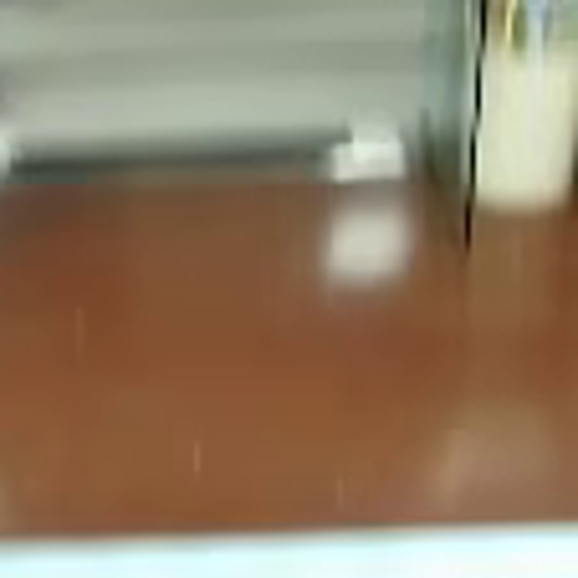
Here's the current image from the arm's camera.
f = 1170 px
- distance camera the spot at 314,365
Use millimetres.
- 1193 millimetres
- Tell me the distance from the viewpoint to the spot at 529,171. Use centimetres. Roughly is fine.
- 147 centimetres
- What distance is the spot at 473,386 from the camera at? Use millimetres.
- 1149 millimetres
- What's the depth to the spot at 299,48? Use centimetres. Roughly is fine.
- 171 centimetres
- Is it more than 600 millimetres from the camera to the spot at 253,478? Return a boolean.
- True
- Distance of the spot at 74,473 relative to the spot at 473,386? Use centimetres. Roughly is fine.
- 39 centimetres
